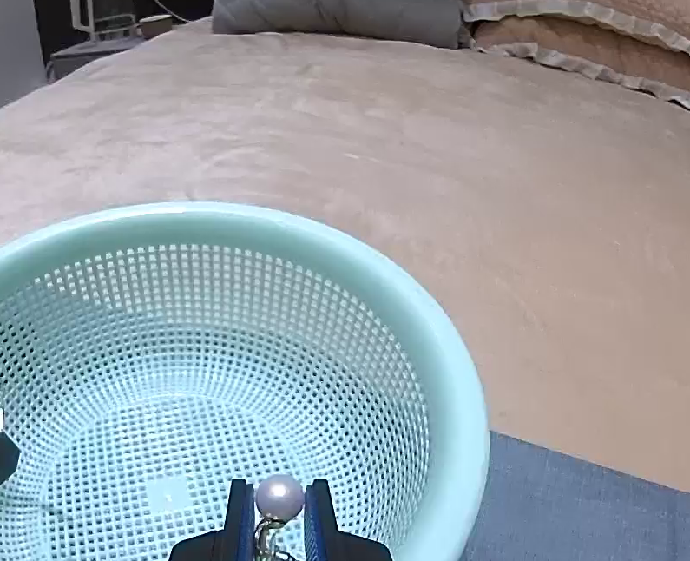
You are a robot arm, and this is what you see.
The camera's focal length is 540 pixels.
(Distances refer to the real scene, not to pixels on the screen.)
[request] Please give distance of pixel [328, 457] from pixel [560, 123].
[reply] Roughly 62.2 centimetres
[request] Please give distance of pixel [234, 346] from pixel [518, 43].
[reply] Roughly 113.5 centimetres
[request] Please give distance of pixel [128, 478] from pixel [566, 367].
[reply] Roughly 22.8 centimetres
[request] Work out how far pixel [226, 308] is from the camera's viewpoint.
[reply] Roughly 24.3 centimetres
